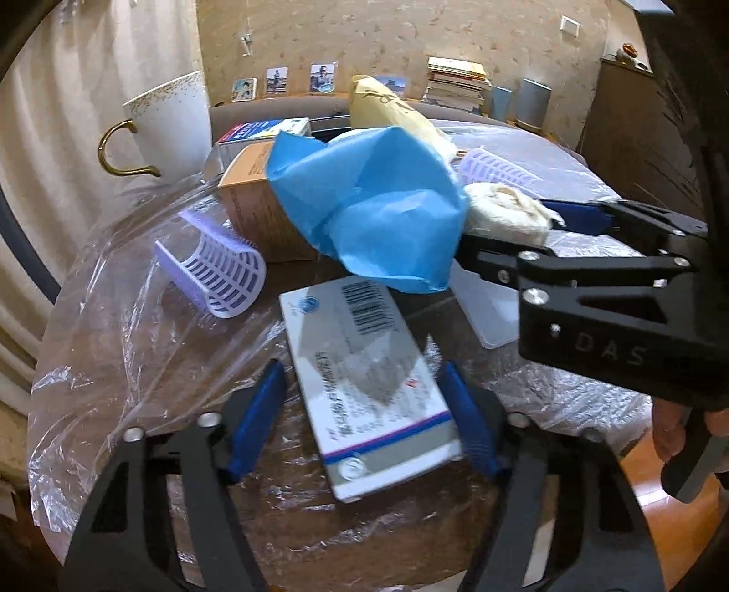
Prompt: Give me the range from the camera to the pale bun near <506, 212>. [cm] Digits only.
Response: 10.5

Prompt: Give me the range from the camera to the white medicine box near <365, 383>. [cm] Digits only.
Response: 9.7

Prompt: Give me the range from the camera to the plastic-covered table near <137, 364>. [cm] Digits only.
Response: 11.9

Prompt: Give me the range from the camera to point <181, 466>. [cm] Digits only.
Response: 5.2

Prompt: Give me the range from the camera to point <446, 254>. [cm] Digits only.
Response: 9.5

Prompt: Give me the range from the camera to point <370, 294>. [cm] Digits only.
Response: 11.9

